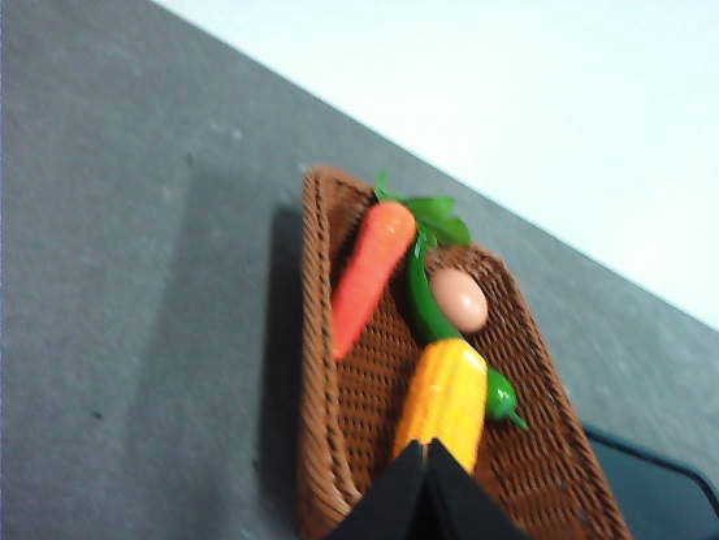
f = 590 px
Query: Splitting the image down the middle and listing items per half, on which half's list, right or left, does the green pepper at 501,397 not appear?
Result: left
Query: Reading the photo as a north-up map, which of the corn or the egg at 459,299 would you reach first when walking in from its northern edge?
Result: the egg
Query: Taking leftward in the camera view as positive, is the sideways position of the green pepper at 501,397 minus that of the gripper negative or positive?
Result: negative
